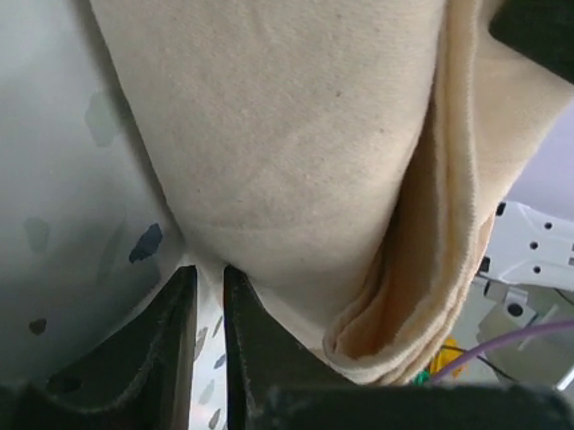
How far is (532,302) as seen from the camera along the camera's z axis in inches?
27.67

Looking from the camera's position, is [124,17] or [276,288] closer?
[124,17]

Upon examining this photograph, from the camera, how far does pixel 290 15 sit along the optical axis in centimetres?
6.8

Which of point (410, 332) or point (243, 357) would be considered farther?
point (410, 332)

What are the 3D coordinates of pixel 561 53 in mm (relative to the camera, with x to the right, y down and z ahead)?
(48, -29, 94)

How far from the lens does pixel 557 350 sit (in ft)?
2.245

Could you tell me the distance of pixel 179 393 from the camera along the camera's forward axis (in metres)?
0.106

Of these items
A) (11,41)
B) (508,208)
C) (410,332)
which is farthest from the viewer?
(508,208)

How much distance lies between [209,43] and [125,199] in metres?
0.049

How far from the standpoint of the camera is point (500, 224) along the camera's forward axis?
43.1 centimetres

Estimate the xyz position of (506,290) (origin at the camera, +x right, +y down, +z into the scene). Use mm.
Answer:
(287, 99, 715)

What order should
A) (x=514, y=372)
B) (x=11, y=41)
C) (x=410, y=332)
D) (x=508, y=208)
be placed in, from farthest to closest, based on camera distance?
(x=514, y=372)
(x=508, y=208)
(x=410, y=332)
(x=11, y=41)

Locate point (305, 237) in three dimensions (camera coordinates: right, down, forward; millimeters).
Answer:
(3, 4, 105)

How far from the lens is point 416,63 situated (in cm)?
7.8

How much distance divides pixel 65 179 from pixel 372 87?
0.054 metres

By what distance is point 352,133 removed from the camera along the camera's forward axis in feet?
0.274

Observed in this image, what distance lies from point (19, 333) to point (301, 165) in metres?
0.057

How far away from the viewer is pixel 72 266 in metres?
0.098

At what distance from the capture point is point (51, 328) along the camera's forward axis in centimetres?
9.7

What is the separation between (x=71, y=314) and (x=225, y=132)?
50 mm

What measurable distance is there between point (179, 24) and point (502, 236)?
40.4 centimetres

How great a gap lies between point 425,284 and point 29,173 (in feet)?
0.264

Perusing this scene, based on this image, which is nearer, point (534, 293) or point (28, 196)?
point (28, 196)
